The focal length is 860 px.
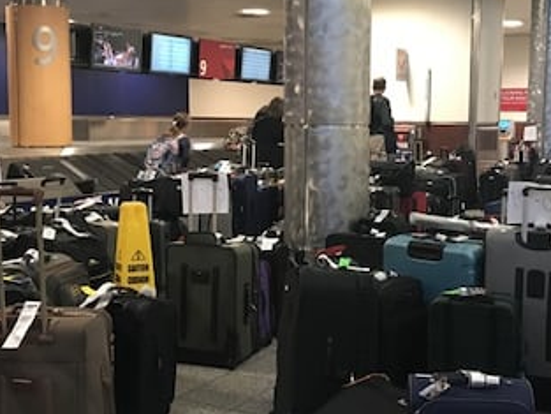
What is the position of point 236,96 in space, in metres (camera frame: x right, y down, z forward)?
(-1.02, -2.94, 22.91)

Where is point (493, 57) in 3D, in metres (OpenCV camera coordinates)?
(2.89, -1.98, 11.27)

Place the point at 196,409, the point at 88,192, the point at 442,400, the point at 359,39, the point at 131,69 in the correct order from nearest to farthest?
the point at 442,400 < the point at 196,409 < the point at 359,39 < the point at 88,192 < the point at 131,69

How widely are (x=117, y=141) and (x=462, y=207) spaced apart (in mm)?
9630

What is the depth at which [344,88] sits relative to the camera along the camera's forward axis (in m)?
5.10

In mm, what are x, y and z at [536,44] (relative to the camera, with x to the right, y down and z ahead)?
(3293, -2047, 10731)

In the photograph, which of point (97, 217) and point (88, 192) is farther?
point (88, 192)

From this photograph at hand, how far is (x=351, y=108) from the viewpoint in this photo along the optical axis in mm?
5158

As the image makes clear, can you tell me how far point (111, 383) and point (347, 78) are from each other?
2.48 m

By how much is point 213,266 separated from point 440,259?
4.54 feet

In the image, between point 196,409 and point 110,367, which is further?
point 196,409

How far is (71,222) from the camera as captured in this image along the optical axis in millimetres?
5603

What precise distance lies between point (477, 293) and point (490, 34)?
8141 mm

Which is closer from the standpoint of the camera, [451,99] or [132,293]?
[132,293]

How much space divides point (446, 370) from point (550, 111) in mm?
7905

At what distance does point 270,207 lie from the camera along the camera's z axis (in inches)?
298

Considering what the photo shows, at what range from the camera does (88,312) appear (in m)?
3.37

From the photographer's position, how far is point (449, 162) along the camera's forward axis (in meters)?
9.22

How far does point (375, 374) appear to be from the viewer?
11.8ft

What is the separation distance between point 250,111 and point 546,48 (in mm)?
13450

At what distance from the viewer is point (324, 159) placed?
513 cm

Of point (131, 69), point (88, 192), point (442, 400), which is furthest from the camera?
point (131, 69)

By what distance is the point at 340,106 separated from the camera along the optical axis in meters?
5.11
